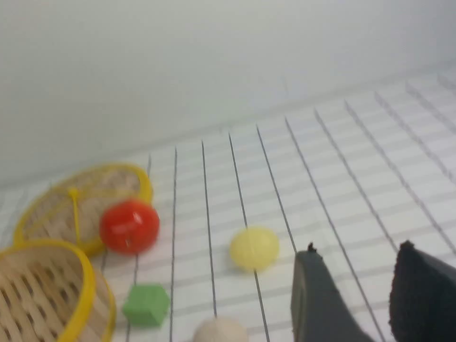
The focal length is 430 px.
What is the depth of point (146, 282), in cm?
51.7
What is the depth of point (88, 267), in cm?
47.1
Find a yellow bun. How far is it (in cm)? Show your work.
Position in the image: (254, 248)
Opposite edges: (229, 249), (279, 249)
Apparent span = 279 - 229 = 50 px
Physical span ≈ 5.4 cm
Depth = focal length * physical span / apparent span = 430 * 5.4 / 50 = 46.4 cm
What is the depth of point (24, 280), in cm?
55.1
